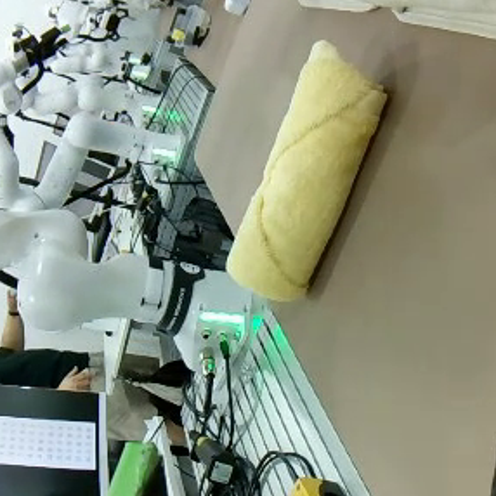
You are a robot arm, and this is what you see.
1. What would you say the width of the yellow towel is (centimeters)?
The real-world width of the yellow towel is close to 7.7cm.
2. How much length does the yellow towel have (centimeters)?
The longest visible dimension of the yellow towel is 21.8cm.
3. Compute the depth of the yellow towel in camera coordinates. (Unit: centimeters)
From the viewpoint of this photo, the yellow towel is 52.0cm away.
